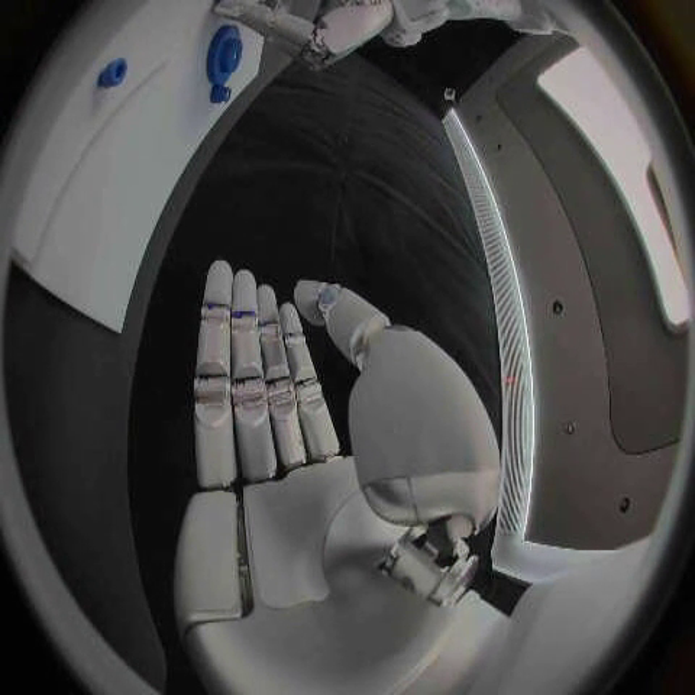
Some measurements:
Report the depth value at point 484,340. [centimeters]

104.5

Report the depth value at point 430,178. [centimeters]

117.2

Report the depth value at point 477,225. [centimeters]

138.6

